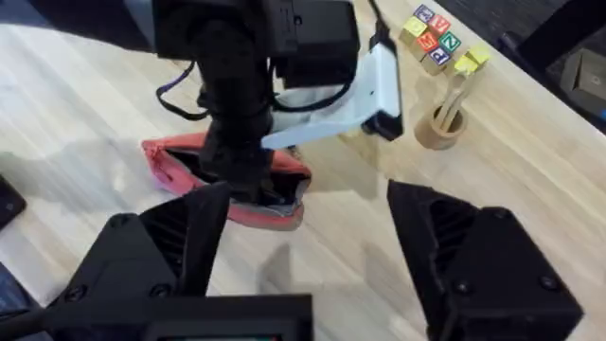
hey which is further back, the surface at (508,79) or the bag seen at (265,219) The surface at (508,79)
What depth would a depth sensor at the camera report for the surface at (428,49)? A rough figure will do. Roughly 56 centimeters
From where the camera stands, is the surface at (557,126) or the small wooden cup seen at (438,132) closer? The small wooden cup seen at (438,132)
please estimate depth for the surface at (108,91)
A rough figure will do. Roughly 54 centimeters
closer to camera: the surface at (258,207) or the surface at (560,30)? The surface at (258,207)
